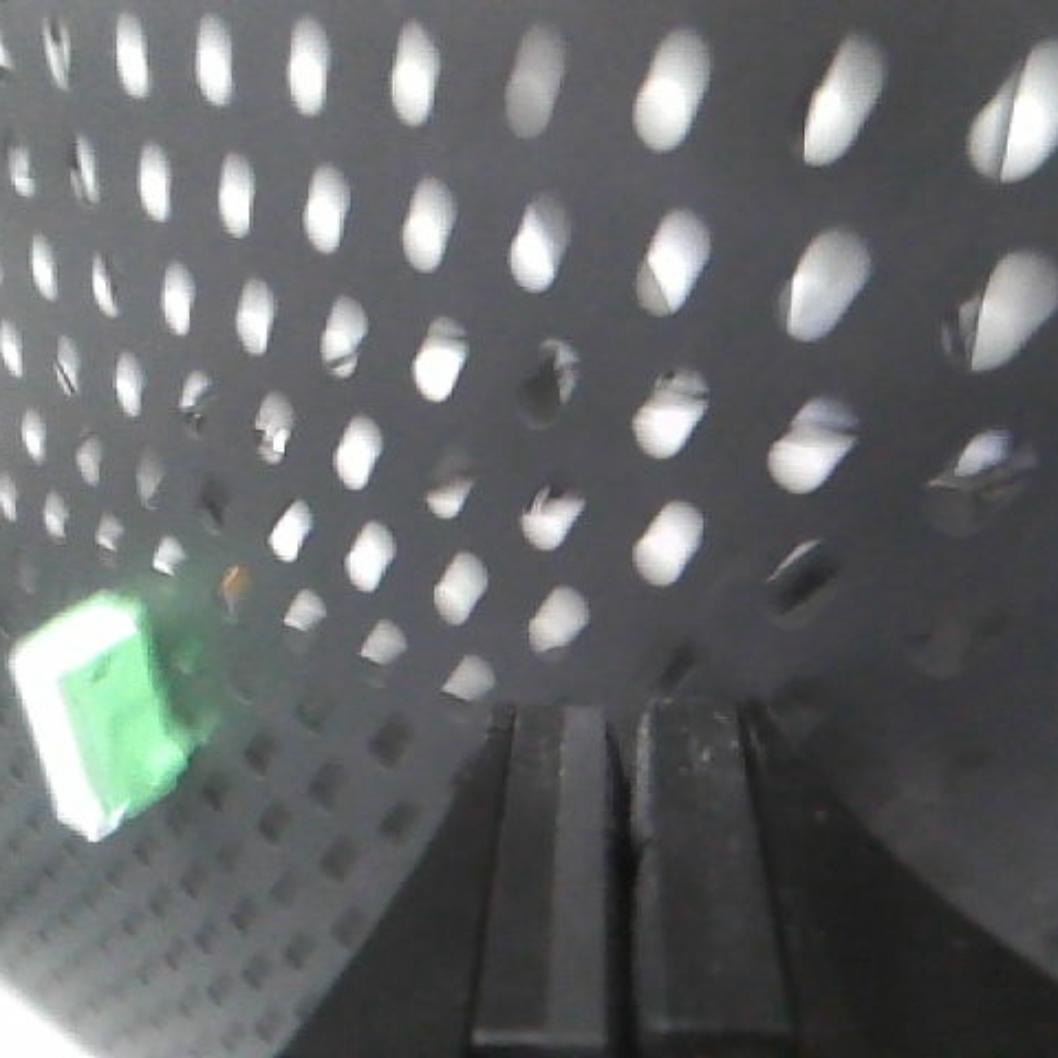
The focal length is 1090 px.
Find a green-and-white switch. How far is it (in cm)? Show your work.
Position in the image: (109, 710)
Edge pixels: (59, 613), (142, 810)
Apparent span = sqrt((142 - 59)^2 + (810 - 613)^2) = 214 px
Physical span ≈ 3.8 cm
Distance = focal length * physical span / apparent span = 1090 * 3.8 / 214 = 19.4 cm
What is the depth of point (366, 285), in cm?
13.7
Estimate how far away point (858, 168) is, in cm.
10.3
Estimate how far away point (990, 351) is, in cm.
10.5
